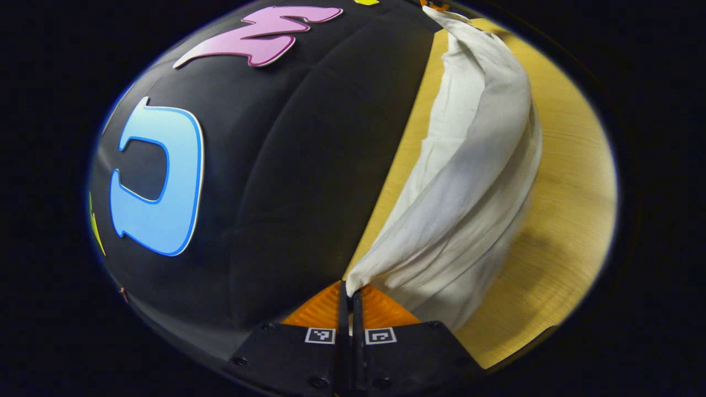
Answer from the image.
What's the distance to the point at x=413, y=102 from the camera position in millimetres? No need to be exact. approximately 332 mm
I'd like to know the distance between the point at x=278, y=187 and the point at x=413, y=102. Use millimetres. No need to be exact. approximately 357 mm
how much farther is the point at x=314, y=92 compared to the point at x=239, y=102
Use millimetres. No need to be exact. approximately 51 mm
